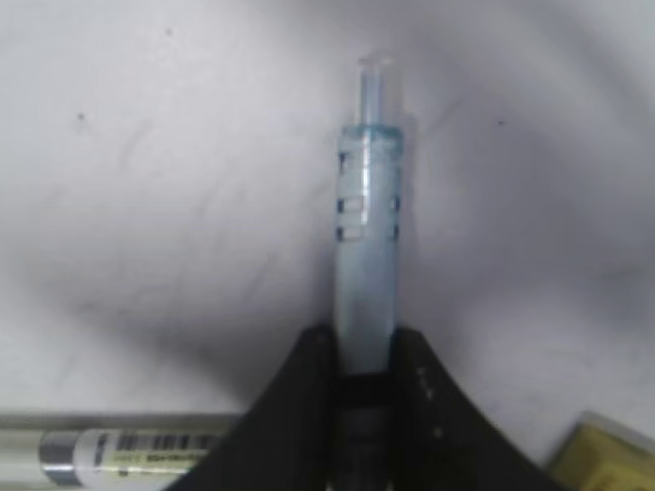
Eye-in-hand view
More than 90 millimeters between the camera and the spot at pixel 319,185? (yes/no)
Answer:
yes
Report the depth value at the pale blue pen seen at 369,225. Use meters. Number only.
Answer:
0.104
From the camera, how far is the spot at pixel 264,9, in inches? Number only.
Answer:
3.9
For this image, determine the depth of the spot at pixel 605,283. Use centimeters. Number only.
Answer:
11.8
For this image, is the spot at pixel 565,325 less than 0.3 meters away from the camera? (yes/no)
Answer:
yes
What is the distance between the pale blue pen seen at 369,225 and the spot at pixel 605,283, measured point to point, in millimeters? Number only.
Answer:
52
